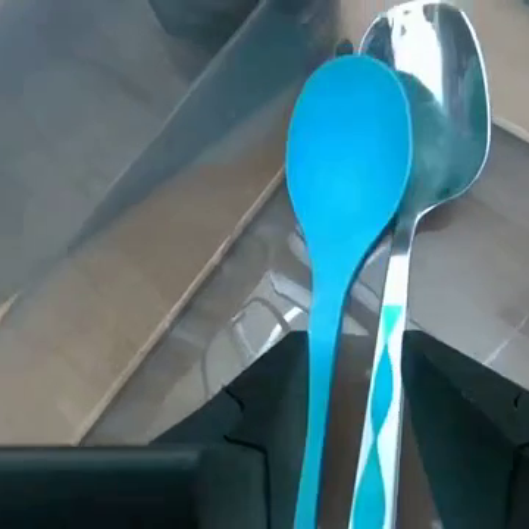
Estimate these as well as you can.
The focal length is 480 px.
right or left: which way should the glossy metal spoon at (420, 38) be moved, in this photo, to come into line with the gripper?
left

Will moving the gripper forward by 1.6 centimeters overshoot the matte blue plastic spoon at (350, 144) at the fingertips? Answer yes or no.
no

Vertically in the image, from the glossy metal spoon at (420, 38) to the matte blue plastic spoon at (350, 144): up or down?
down

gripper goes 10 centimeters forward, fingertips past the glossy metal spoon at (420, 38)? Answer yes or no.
yes

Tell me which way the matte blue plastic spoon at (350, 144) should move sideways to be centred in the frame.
left

